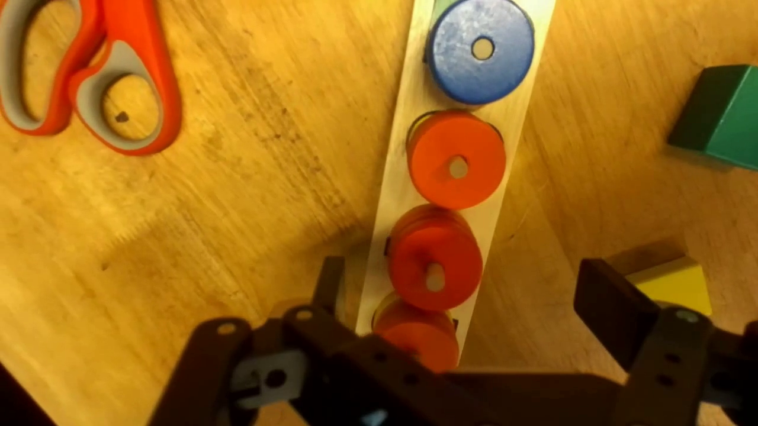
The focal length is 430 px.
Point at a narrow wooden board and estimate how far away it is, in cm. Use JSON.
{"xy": [422, 99], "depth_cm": 17.6}
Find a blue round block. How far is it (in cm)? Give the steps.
Pixel: (475, 80)
Opposite edges: (426, 52), (533, 52)
Apparent size = 533 - 426 = 107 px
Real size: about 3.7 cm
Distance = focal length * real size / apparent size = 430 * 3.7 / 107 = 14.9 cm
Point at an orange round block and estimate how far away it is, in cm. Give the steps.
Pixel: (456, 148)
Opposite edges: (456, 110), (456, 209)
Apparent size = 209 - 110 = 99 px
Real size: about 3.7 cm
Distance = focal length * real size / apparent size = 430 * 3.7 / 99 = 16.1 cm
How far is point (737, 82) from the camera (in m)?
0.160
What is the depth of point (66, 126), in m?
0.198
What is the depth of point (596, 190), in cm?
19.6
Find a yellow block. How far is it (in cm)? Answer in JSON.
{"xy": [672, 283], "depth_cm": 19.7}
